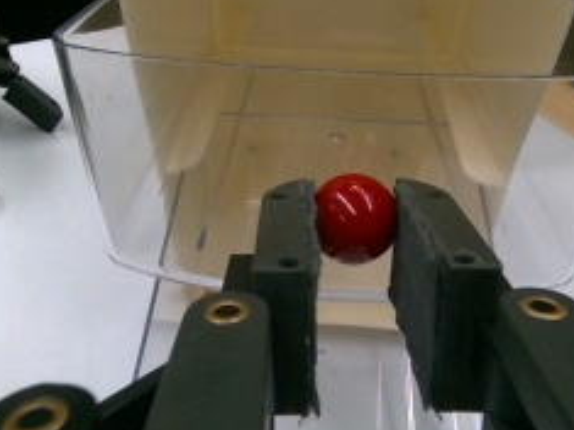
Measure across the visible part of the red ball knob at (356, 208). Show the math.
True size ≈ 1.8 cm
Opposite edges: (356, 174), (356, 262)
Size in pixels = 262 - 174 = 88 px
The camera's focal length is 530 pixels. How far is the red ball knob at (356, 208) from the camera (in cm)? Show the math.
Depth = focal length × true size / size in pixels = 530 × 1.8 / 88 = 10.8 cm
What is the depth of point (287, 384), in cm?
7.7
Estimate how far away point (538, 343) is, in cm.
6.3
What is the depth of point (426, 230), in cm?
8.6
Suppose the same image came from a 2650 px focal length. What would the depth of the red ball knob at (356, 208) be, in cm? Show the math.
Depth = focal length × true size / size in pixels = 2650 × 1.8 / 88 = 54.2 cm
